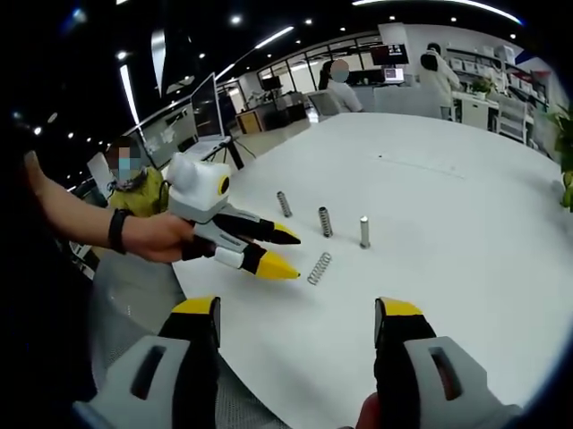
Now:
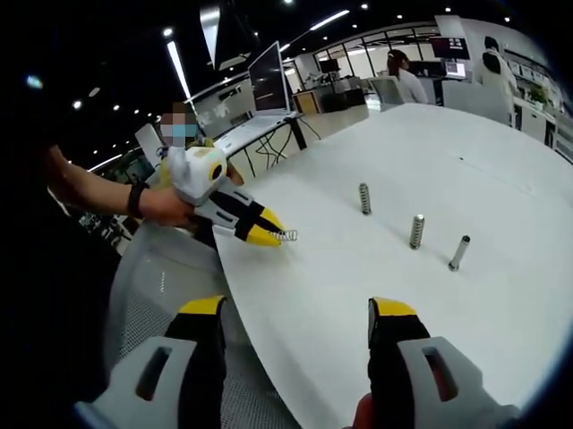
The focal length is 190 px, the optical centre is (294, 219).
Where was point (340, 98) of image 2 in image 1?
[282, 115]
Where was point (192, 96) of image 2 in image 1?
[140, 122]
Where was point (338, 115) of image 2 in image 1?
[280, 132]
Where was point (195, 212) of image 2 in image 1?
moved
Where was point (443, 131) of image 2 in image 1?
[368, 135]
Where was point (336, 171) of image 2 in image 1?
[266, 185]
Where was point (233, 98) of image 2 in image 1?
[179, 122]
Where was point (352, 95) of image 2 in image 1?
[293, 110]
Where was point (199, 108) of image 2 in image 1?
[147, 134]
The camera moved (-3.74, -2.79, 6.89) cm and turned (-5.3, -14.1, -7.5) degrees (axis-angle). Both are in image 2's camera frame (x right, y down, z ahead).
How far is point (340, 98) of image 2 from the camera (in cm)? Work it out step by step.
Same point in image 1: (282, 115)
Lens distortion: too large to triangulate
Estimated depth ≈ 414.8 cm
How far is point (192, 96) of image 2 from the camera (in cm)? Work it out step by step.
Same point in image 1: (140, 122)
Lens distortion: too large to triangulate
Estimated depth ≈ 428.5 cm
